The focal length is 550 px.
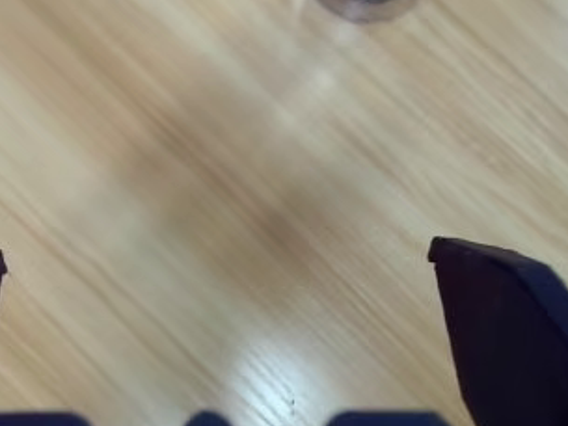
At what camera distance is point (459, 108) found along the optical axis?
0.308 metres

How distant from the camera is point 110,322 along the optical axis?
0.877 feet

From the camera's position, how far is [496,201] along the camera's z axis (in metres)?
0.302

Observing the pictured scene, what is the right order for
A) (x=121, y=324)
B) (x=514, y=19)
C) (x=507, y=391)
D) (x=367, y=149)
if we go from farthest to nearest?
(x=514, y=19) → (x=367, y=149) → (x=121, y=324) → (x=507, y=391)

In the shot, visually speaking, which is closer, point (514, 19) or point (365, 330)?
point (365, 330)

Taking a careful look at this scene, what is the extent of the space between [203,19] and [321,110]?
7.8cm

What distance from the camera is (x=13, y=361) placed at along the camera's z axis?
0.258 meters

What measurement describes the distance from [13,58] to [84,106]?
0.149ft

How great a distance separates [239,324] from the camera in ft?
0.903

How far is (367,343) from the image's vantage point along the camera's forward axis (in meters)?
0.282

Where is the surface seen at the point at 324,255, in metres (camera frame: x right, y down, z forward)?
(0.021, 0.022, 0.287)

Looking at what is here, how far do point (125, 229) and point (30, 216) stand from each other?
5.0cm

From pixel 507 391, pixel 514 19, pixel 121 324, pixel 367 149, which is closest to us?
pixel 507 391

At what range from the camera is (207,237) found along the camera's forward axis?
28.1 centimetres

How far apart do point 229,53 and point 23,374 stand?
19.7 cm

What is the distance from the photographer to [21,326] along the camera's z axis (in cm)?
26.1

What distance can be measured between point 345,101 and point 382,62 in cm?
2.8

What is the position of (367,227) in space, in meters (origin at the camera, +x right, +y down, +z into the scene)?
(0.042, 0.008, 0.292)

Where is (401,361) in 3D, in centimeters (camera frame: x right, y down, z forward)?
(5.9, 7.5, 28.2)

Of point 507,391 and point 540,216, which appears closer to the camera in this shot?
point 507,391

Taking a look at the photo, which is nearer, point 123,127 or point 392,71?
point 123,127

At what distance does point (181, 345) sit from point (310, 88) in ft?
0.485

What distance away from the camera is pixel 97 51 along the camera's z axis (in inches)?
11.43
